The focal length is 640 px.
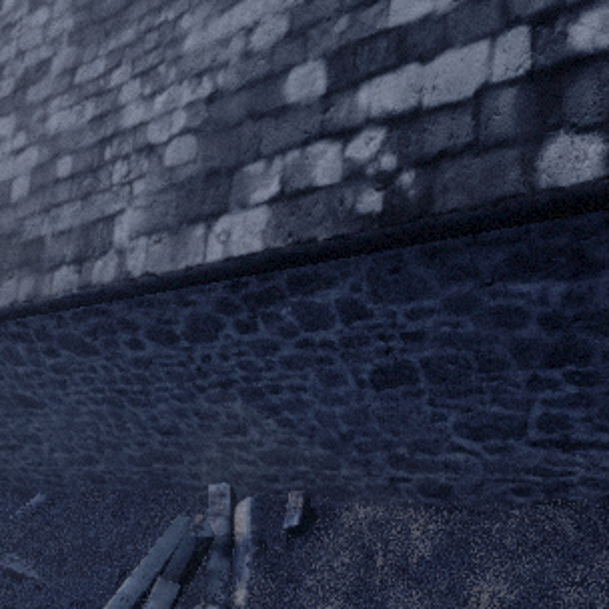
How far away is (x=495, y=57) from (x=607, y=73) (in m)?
0.65

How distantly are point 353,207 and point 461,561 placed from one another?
8.90 ft

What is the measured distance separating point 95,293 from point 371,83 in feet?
8.96

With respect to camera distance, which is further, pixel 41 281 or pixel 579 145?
pixel 41 281

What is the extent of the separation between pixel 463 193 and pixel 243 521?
3.75 m

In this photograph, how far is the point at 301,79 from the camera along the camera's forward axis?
14.8 ft

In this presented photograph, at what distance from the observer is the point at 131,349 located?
19.7ft

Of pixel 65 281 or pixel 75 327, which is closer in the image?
pixel 65 281

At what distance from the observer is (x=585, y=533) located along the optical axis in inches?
172

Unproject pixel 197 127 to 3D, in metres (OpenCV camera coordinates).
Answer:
(-0.71, -1.20, 5.07)

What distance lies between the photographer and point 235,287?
4.94m

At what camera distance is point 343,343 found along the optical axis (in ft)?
15.4

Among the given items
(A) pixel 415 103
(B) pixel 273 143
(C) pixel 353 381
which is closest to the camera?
(A) pixel 415 103

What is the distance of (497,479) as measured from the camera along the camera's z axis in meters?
4.65

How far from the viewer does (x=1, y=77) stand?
23.8ft

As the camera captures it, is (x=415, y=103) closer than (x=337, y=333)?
Yes

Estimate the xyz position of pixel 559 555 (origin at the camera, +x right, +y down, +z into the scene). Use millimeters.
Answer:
(1867, 1834, 4242)

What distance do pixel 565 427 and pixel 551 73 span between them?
2160 mm

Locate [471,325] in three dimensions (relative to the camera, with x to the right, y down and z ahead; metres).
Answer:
(1.08, 0.14, 4.03)

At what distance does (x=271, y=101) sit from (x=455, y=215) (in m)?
1.72

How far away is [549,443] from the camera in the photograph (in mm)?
4208

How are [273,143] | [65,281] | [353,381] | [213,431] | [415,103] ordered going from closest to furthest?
[415,103] → [273,143] → [353,381] → [65,281] → [213,431]

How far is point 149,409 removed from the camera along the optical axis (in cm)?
646
